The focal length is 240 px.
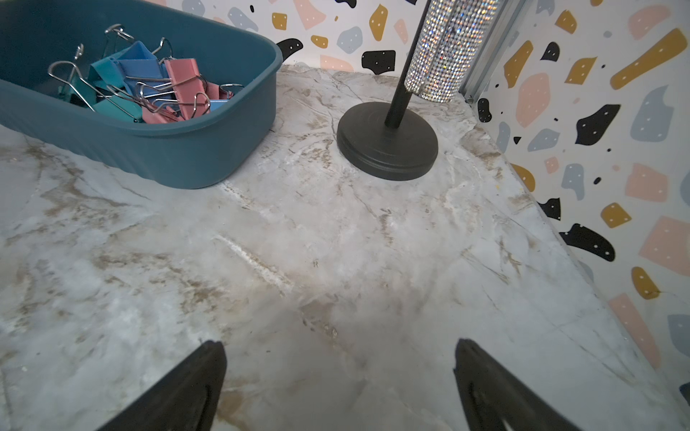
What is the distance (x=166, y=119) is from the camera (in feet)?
0.71

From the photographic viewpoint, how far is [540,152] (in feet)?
1.05

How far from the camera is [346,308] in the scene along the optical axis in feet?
0.53

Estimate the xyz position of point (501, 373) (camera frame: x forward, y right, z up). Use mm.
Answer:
(73, 49, -45)

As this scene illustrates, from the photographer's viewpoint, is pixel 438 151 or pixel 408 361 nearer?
pixel 408 361

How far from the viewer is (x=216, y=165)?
0.19 metres

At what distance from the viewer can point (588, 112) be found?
0.883 ft

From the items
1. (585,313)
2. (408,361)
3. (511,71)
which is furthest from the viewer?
(511,71)

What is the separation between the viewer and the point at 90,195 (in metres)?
0.19

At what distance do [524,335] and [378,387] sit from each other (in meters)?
0.11

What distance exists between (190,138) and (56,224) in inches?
4.49

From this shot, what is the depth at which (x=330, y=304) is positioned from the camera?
16.2 cm

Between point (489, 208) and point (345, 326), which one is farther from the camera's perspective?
point (489, 208)

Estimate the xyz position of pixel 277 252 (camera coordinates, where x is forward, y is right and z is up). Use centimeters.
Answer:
(17.9, -4.6, -2.6)

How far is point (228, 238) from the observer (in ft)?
0.59

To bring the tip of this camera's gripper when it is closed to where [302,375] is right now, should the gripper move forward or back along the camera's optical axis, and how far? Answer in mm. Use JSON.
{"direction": "forward", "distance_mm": 42}

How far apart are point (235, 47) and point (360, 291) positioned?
25.3 cm

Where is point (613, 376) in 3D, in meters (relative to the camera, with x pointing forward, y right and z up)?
(0.160, 0.181, -0.100)

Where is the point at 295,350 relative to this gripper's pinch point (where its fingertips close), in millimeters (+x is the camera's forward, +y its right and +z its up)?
(48, -27, -25)

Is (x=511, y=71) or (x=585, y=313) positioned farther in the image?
(x=511, y=71)

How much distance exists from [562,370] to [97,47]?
1.646 ft

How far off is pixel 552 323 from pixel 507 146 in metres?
0.28

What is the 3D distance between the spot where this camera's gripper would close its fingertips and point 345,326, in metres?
0.06

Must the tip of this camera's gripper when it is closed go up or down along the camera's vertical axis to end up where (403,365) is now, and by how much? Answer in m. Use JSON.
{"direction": "down", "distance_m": 0.035}

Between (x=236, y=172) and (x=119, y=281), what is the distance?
11.0 centimetres

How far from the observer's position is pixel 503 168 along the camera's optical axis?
0.910ft

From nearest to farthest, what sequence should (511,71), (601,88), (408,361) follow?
(408,361)
(601,88)
(511,71)
